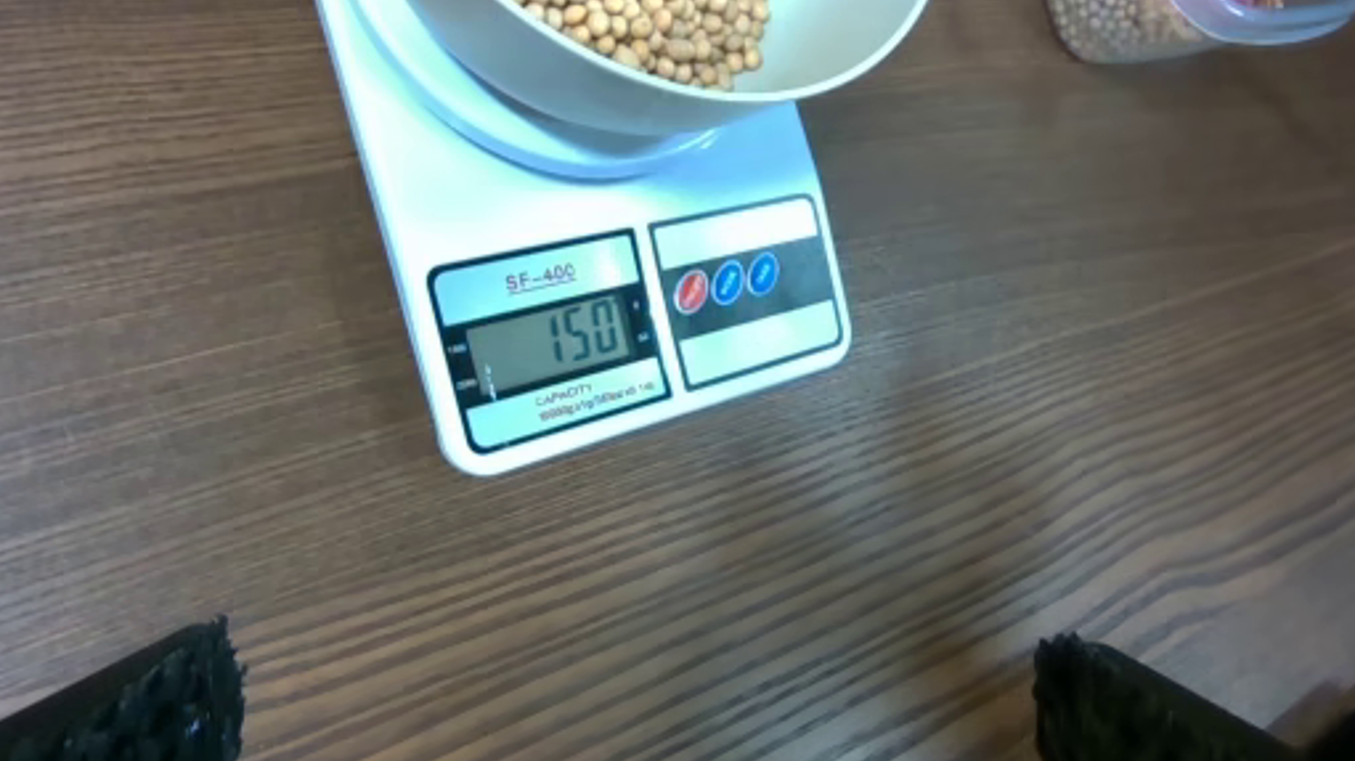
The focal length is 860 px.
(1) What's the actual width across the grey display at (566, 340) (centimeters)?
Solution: 2.0 centimeters
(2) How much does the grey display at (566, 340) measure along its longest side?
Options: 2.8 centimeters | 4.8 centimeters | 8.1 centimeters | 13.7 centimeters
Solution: 4.8 centimeters
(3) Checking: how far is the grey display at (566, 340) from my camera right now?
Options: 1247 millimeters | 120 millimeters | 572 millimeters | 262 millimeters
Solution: 262 millimeters
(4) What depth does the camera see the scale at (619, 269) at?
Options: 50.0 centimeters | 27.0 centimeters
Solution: 27.0 centimeters
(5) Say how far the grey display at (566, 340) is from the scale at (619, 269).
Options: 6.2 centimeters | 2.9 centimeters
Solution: 2.9 centimeters
